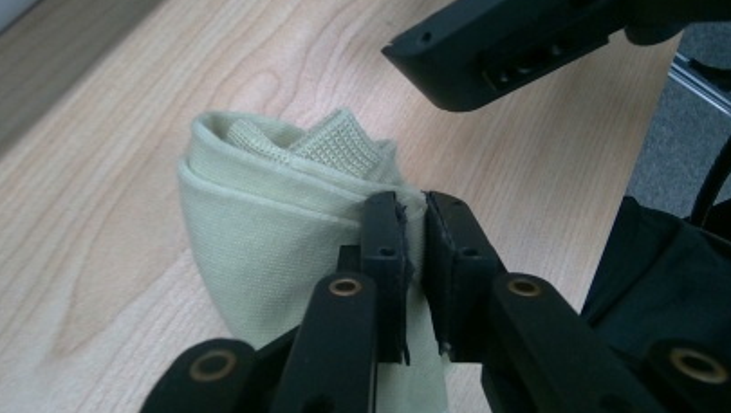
The surface at [645, 262] is how far from the camera? A rough figure will do. Reply in plain English. The surface at [645, 262] lies at roughly 9 inches from the camera.
Is the distance from the camera to the surface at [638, 87] smaller than the distance from the camera to the surface at [170, 89]? no
closer to camera: the surface at [555, 166] or the surface at [172, 293]? Reply in plain English. Of the surface at [555, 166] and the surface at [172, 293], the lower depth value goes to the surface at [172, 293].
dist the surface at [170, 89] to the surface at [555, 166]? A rough figure will do. Reply in plain English. A string stretched from the surface at [170, 89] to the surface at [555, 166] would measure 5 inches.
Distance of the surface at [513, 262] from camera < 7 inches? yes
Less than 2.8 inches between the lens and the surface at [51, 282]? no
